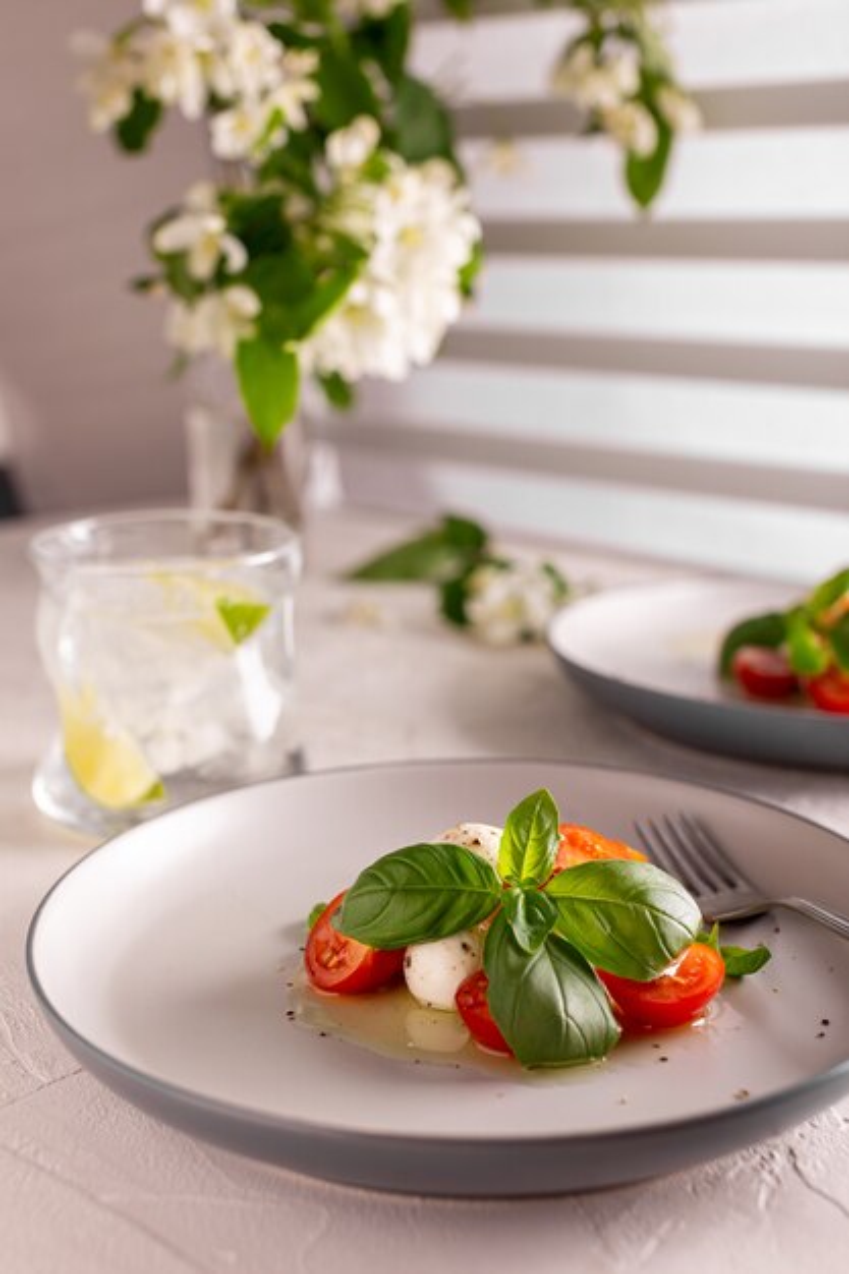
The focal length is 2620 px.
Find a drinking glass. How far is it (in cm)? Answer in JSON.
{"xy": [161, 658], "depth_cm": 88.2}
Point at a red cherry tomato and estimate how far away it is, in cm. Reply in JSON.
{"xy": [668, 990], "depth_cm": 69.8}
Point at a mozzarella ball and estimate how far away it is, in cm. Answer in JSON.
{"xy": [440, 967], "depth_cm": 70.9}
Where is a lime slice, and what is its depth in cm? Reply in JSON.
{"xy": [104, 756], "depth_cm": 88.1}
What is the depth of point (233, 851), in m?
0.823
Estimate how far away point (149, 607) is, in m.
0.883
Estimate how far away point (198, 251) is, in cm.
107.6
